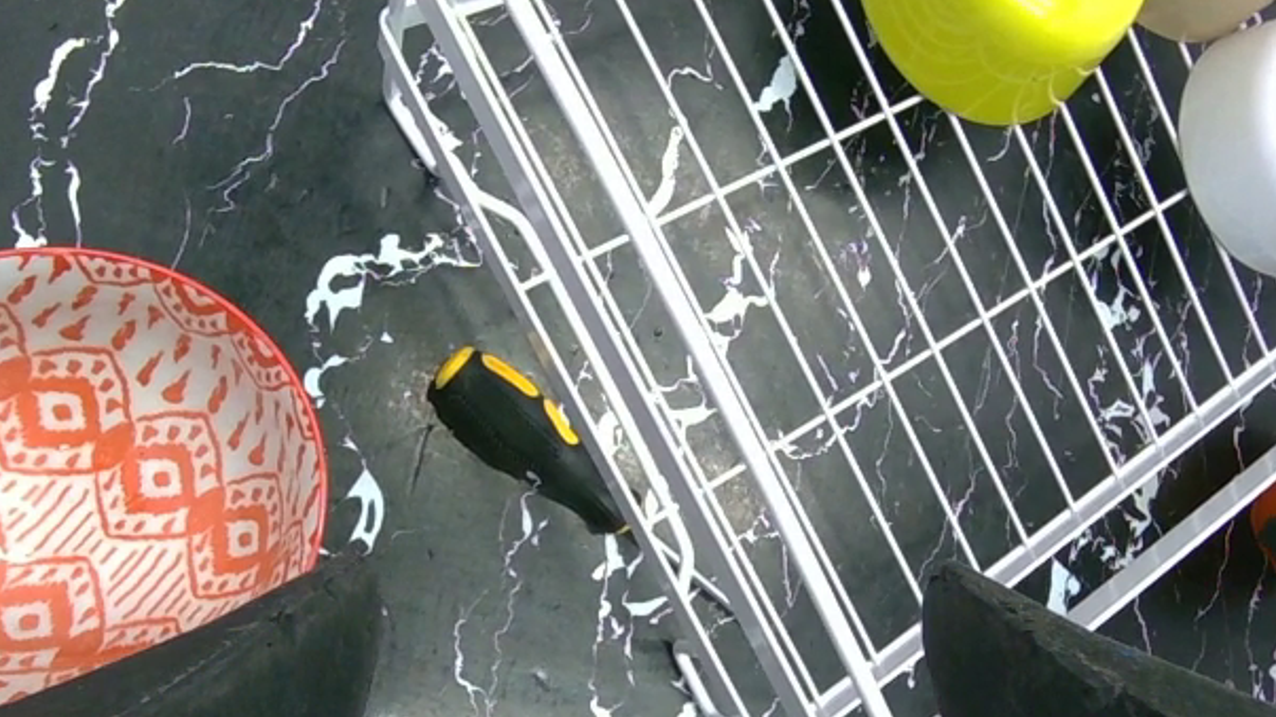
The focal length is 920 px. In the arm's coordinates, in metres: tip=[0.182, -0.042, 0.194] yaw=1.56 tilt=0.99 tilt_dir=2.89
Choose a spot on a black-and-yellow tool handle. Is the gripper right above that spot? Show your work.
Black-and-yellow tool handle: pixel (508, 421)
Spot straight below the gripper: (472, 558)
Gap right in the picture ≈ 0.007 m
Gap up in the picture ≈ 0.045 m
Picture right, in the arm's axes = (cos(yaw), sin(yaw)) = (cos(1.56), sin(1.56)) = (0.011, 1.000)
Picture up, in the arm's axes = (-sin(yaw), cos(yaw)) = (-1.000, 0.011)
Move = gap right × picture right + gap up × picture up = 0.007 × (0.011, 1.000) + 0.045 × (-1.000, 0.011) = (-0.045, 0.007) m
New position = tip + move = (0.182, -0.042) + (-0.045, 0.007) = (0.137, -0.035) m
Distance to move = √((-0.045)² + 0.007²) = 0.046 m
Lined up (within 0.02 m)? 0.046 ≥ 0.02, so no
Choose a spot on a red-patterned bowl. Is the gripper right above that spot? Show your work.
Red-patterned bowl: pixel (53, 447)
Spot straight below the gripper: (472, 558)
Gap right in the picture ≈ -0.120 m
Gap up in the picture ≈ 0.031 m
Picture right, in the arm's axes = (cos(yaw), sin(yaw)) = (cos(1.56), sin(1.56)) = (0.011, 1.000)
Picture up, in the arm's axes = (-sin(yaw), cos(yaw)) = (-1.000, 0.011)
Move = gap right × picture right + gap up × picture up = -0.120 × (0.011, 1.000) + 0.031 × (-1.000, 0.011) = (-0.032, -0.120) m
New position = tip + move = (0.182, -0.042) + (-0.032, -0.120) = (0.150, -0.162) m
Distance to move = √((-0.032)² + (-0.120)²) = 0.124 m
Lined up (within 0.02 m)? 0.124 ≥ 0.02, so no
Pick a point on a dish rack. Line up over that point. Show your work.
Dish rack: pixel (900, 324)
Spot straight below the gripper: (472, 558)
Gap right in the picture ≈ 0.175 m
Gap up in the picture ≈ 0.098 m
Picture right, in the arm's axes = (cos(yaw), sin(yaw)) = (cos(1.56), sin(1.56)) = (0.011, 1.000)
Picture up, in the arm's axes = (-sin(yaw), cos(yaw)) = (-1.000, 0.011)
Move = gap right × picture right + gap up × picture up = 0.175 × (0.011, 1.000) + 0.098 × (-1.000, 0.011) = (-0.096, 0.176) m
New position = tip + move = (0.182, -0.042) + (-0.096, 0.176) = (0.086, 0.134) m
Distance to move = √((-0.096)² + 0.176²) = 0.200 m
Lined up before moving (within 0.02 m)? 0.200 ≥ 0.02, so no
